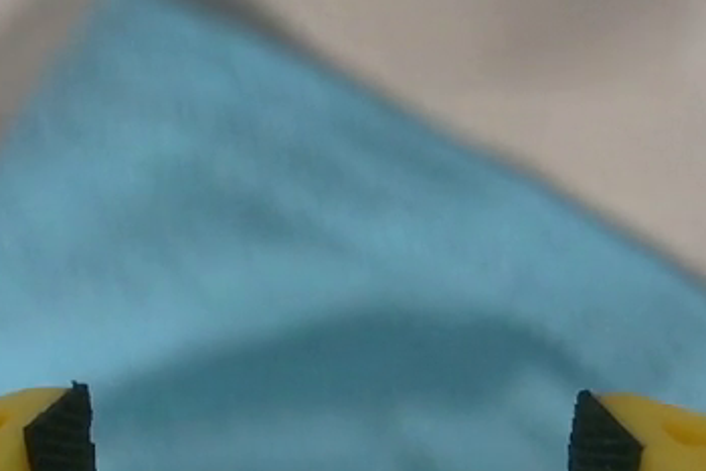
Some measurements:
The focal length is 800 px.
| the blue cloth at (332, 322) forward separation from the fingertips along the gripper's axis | 5.0 cm |
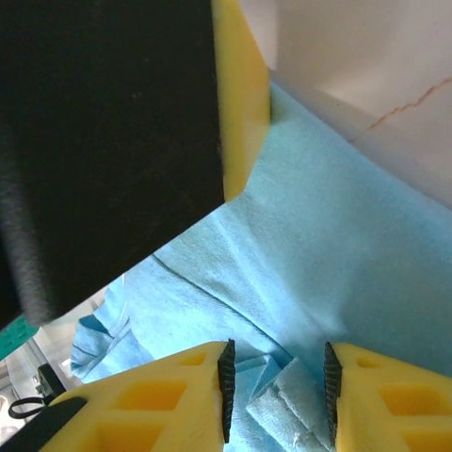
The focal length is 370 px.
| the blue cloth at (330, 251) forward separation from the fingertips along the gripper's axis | 2.0 cm |
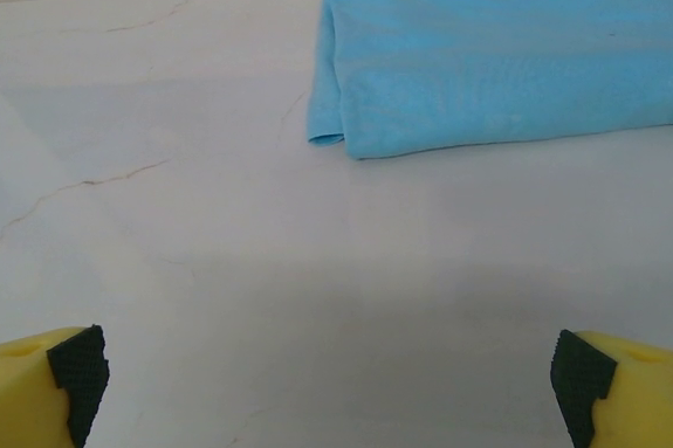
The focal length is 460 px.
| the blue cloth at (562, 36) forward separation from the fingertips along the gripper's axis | 20.0 cm |
